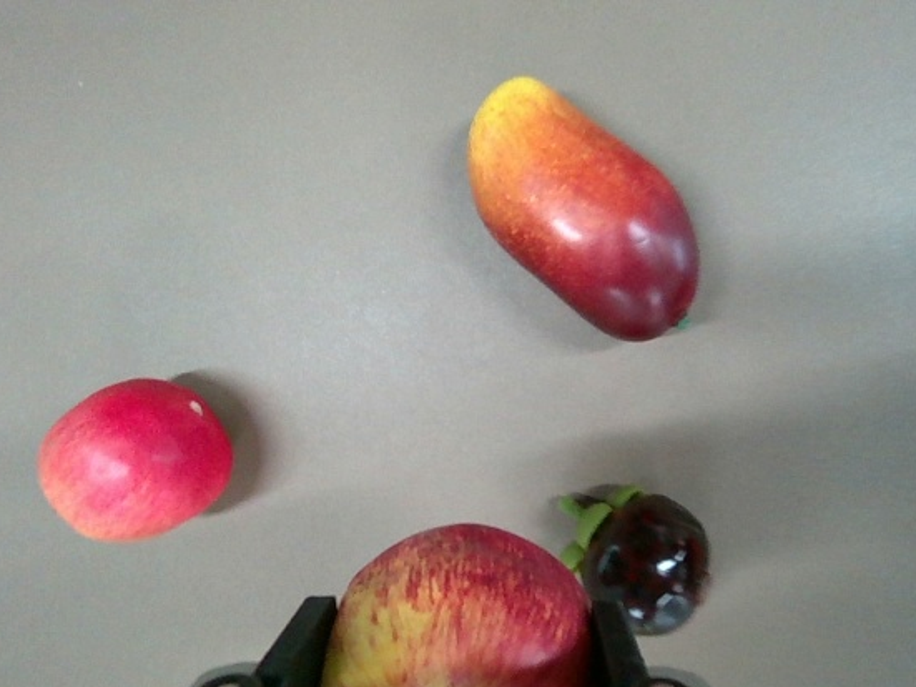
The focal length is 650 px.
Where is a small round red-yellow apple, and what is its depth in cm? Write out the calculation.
Location: (458, 686)
Edges: (326, 661), (589, 661)
Size in the image = 589 - 326 = 263 px
Actual size ~ 5.7 cm
Depth = focal length * actual size / size in the image = 650 * 5.7 / 263 = 14.1 cm
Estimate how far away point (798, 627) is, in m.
0.316
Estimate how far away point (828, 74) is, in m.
0.278
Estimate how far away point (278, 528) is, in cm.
34.4
